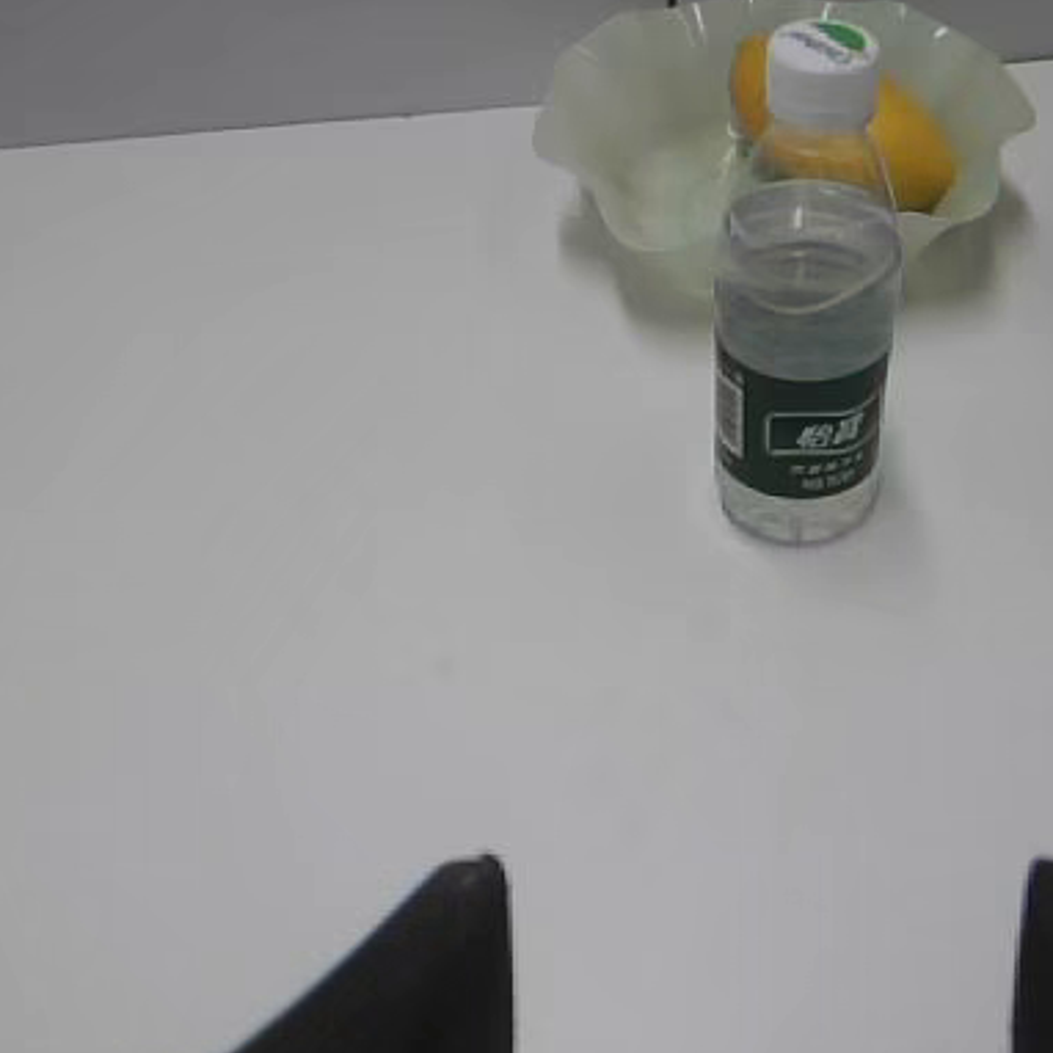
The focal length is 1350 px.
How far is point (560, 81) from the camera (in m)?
0.588
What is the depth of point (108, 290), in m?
0.578
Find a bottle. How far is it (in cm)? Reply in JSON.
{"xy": [806, 285], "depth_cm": 40.4}
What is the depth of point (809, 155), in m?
0.390
